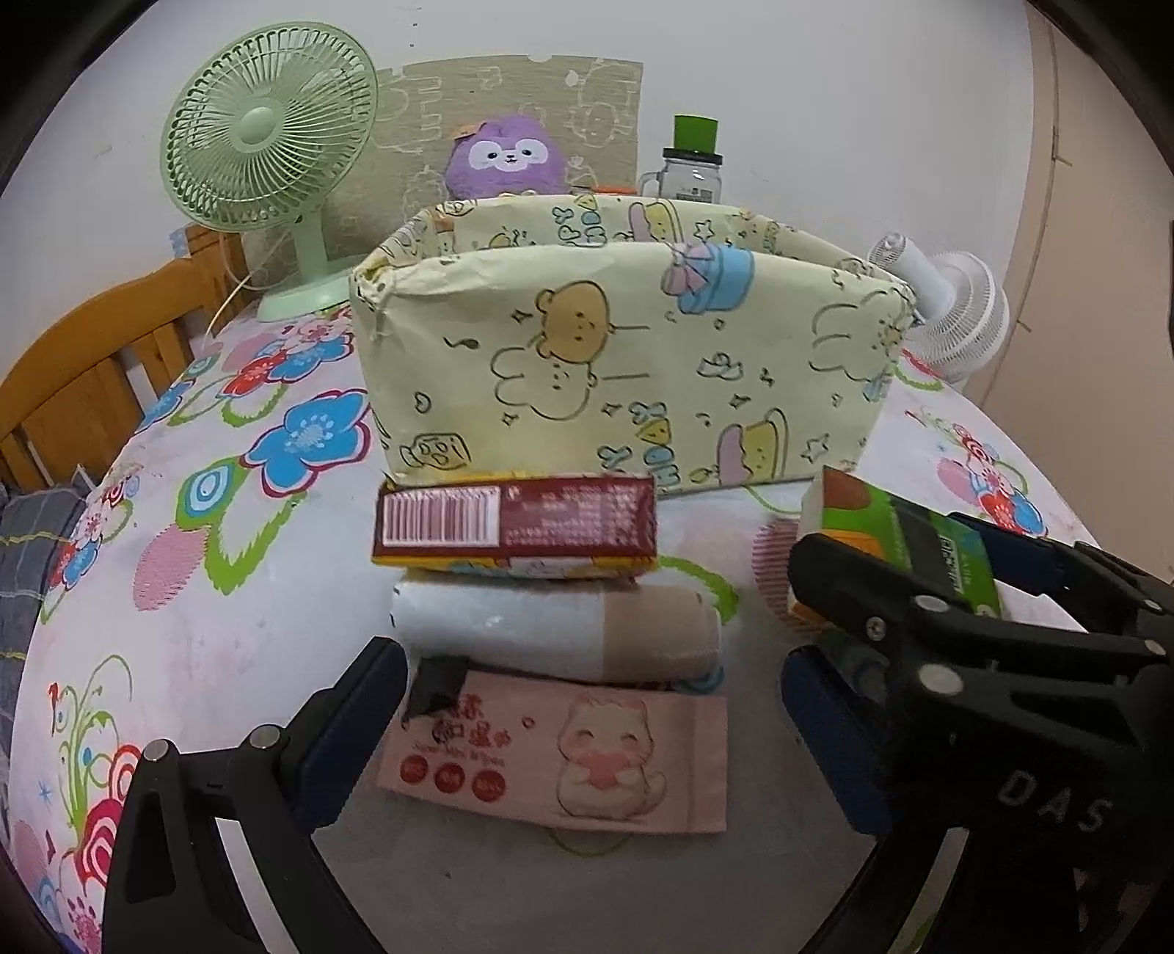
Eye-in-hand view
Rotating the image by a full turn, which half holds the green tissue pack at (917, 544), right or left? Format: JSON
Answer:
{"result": "right"}
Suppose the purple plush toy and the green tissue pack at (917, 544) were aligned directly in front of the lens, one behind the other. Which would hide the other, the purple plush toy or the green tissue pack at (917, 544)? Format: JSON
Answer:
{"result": "the green tissue pack"}
